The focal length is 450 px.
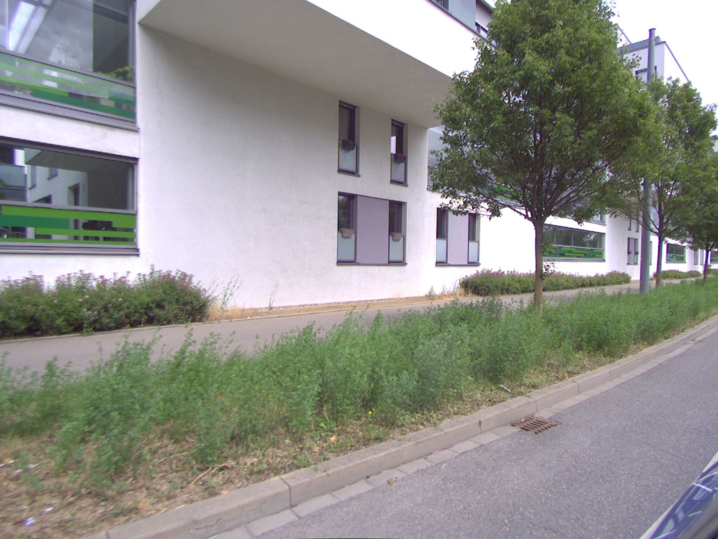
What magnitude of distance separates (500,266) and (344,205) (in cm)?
966

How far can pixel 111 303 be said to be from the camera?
8.07m

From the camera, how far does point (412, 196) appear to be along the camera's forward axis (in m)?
16.9

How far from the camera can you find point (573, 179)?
7768mm

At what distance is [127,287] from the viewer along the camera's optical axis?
9.76 meters

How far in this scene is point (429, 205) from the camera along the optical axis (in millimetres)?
17717

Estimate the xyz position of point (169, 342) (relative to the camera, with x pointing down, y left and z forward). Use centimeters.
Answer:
(120, 324, 756)

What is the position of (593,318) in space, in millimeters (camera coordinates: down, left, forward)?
(753, -3771, 7278)

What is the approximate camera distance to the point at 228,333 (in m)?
8.54

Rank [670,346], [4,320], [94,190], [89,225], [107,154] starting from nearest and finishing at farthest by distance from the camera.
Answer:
[4,320], [670,346], [107,154], [89,225], [94,190]

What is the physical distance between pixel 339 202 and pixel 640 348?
36.9 feet

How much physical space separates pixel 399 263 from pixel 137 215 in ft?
30.3

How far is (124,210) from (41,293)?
261 centimetres

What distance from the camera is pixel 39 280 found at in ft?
27.7

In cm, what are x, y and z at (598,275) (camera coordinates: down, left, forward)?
(36, -1500, 2826)

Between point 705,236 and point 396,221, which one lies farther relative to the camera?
point 705,236

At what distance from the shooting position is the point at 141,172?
32.6ft

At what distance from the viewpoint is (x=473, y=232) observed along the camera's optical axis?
2098 cm

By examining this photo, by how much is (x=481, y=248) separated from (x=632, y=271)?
25.4 m

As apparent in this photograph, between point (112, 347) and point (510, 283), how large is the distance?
16625 mm

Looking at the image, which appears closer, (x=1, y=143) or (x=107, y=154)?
(x=1, y=143)

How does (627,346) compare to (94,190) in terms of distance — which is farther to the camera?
(94,190)

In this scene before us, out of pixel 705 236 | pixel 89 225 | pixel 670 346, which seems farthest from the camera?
pixel 705 236
